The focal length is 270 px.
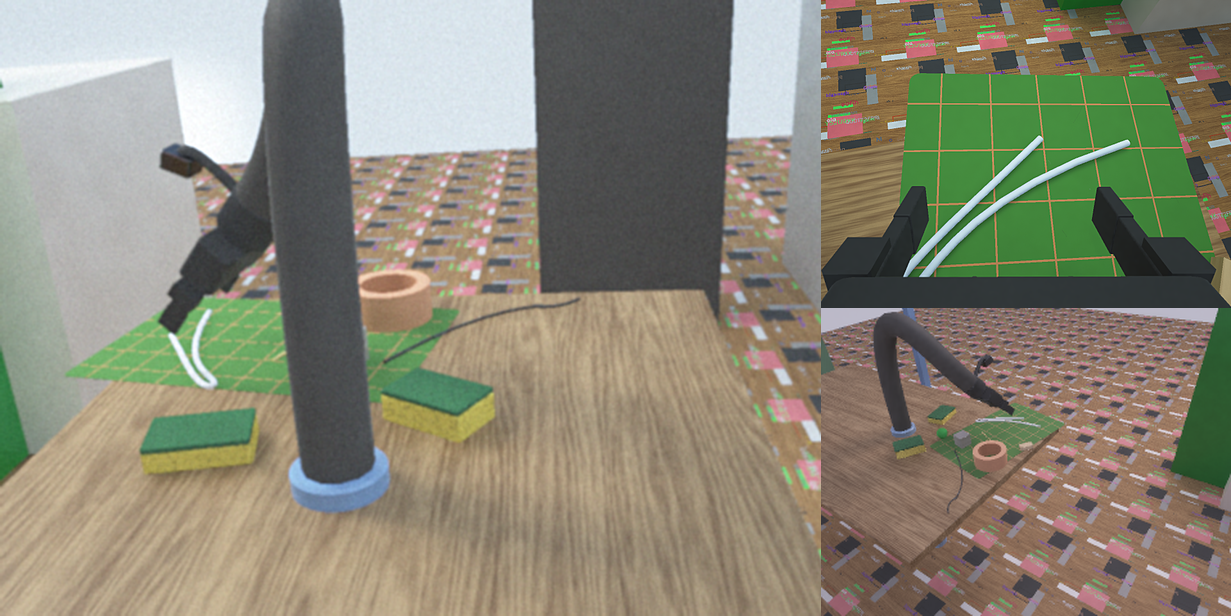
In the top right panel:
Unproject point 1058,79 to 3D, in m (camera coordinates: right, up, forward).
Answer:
(0.035, 0.081, 0.294)

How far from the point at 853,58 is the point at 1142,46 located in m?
1.213

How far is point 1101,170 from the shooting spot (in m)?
0.266

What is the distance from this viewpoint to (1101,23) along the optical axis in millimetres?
1245

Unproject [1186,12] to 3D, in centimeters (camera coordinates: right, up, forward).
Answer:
(68.3, 60.2, 120.7)

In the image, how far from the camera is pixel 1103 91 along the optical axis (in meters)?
0.298

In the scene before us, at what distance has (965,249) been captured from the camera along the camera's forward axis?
0.717ft

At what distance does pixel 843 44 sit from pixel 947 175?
1089mm

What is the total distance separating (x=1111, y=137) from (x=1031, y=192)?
0.102 m

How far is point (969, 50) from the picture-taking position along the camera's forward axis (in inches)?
42.33

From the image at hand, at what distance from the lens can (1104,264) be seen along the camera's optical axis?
0.772ft

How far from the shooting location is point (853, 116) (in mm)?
896

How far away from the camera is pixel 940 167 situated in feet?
0.782

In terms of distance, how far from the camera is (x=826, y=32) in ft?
3.259

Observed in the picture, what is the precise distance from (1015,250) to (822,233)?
0.159m

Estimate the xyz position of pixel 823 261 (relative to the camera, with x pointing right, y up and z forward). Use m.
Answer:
(-0.160, -0.085, 0.197)
